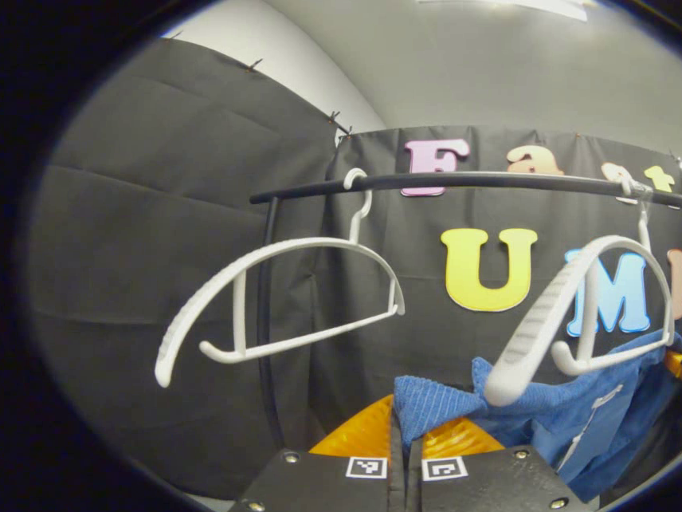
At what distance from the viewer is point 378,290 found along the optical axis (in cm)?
86.8

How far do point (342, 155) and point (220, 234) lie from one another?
70.7 cm

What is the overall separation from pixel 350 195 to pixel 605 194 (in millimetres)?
928

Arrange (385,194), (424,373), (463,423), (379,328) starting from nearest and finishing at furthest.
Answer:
(463,423) < (424,373) < (379,328) < (385,194)

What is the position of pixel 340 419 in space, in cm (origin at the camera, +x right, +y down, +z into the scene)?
(-4.2, 69.4, 78.6)

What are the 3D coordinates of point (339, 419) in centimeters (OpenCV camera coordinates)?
(-4.9, 70.2, 78.9)

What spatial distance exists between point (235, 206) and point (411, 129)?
33.49 inches

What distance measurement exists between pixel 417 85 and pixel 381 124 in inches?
24.18

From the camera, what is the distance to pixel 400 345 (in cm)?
73.6

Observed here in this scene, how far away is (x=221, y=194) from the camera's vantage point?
737mm

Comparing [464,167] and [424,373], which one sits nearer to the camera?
[424,373]

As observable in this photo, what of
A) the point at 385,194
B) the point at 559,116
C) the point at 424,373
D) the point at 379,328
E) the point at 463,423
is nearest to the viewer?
the point at 463,423

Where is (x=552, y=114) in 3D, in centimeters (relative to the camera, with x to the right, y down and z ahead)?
(181.1, -156.6, 137.0)

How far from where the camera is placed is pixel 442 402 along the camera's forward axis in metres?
0.10

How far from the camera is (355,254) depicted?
36.76 inches

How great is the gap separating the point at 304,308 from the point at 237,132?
2.538 feet

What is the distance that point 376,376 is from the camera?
0.75 metres

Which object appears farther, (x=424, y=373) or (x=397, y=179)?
(x=424, y=373)

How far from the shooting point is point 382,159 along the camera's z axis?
3.379 feet

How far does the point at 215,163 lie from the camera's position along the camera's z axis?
0.71 meters

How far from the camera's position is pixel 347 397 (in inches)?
30.92

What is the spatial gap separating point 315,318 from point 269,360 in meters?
0.63

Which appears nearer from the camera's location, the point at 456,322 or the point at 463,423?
the point at 463,423
